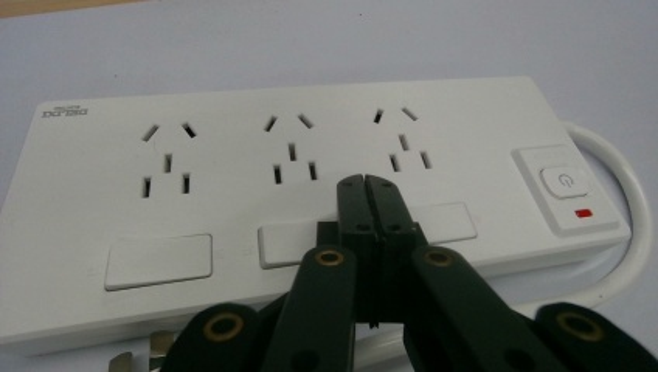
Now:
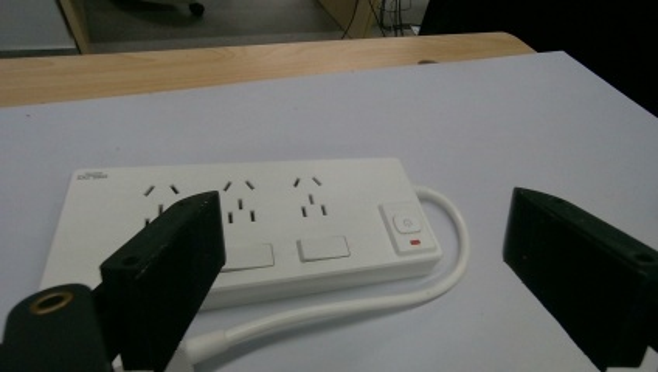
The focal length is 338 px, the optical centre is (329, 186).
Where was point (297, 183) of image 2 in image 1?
[379, 117]
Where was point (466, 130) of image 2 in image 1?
[610, 39]
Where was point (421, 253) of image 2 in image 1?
[595, 232]
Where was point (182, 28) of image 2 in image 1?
out of view
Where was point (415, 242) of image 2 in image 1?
[583, 213]
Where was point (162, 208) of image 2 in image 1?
[171, 160]
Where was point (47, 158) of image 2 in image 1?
[19, 91]
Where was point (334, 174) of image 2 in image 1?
[435, 102]
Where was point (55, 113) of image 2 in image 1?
[30, 29]
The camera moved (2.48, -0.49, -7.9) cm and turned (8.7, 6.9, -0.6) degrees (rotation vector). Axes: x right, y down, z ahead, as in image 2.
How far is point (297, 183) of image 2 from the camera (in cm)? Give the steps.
Match in image 1: (379, 117)
Lens distortion: small
With the camera's turn undone = (379, 117) rotated by (-8.7, -6.9, 0.6) degrees = (338, 170)
Disparity in x = 338 − 297 = 41 px
Pixels from centre = 338 − 329 = 9 px
Depth = (focal length × move right − pixels from centre × move ahead) / disparity = (338 × 2.48 − 9 × (-7.9)) / 41 = (838.24 − (-71.1)) / 41 = 909.34 / 41 = 22.2 cm
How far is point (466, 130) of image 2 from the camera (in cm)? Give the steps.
Match in image 1: (610, 39)
Lens distortion: small
With the camera's turn undone = (610, 39) rotated by (-8.7, -6.9, 0.6) degrees = (537, 108)
Disparity in x = 537 − 466 = 71 px
Pixels from centre = 537 − 329 = 208 px
Depth = (focal length × move right − pixels from centre × move ahead) / disparity = (338 × 2.48 − 208 × (-7.9)) / 71 = (838.24 − (-1643.2)) / 71 = 2481.44 / 71 = 34.9 cm
